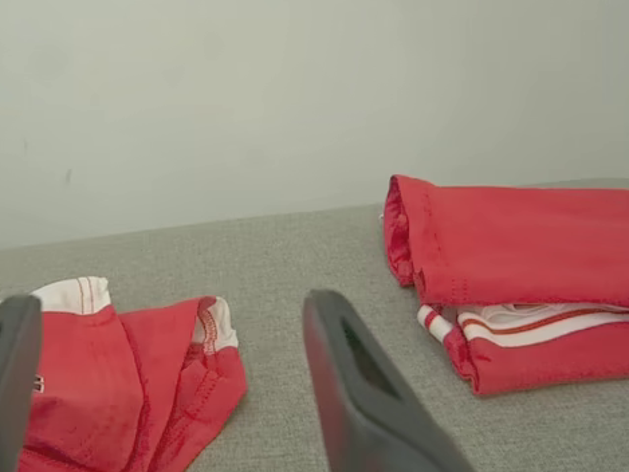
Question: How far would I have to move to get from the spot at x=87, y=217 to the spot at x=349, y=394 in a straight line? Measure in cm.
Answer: 58.3 cm

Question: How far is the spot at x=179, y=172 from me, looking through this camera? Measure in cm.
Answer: 62.1 cm

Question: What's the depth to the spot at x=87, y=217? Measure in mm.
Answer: 624 mm

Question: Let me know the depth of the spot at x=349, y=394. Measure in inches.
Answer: 3.5 in

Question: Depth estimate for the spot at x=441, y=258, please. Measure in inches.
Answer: 13.4 in

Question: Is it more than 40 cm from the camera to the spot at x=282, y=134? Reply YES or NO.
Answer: YES

